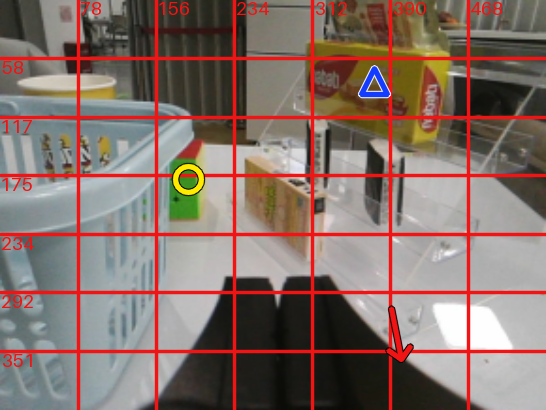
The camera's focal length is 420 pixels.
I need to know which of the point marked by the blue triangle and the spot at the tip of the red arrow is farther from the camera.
My answer is the point marked by the blue triangle.
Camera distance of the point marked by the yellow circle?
It's roughly 55.4 cm from the lens.
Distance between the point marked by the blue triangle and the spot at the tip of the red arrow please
42.0 cm or so.
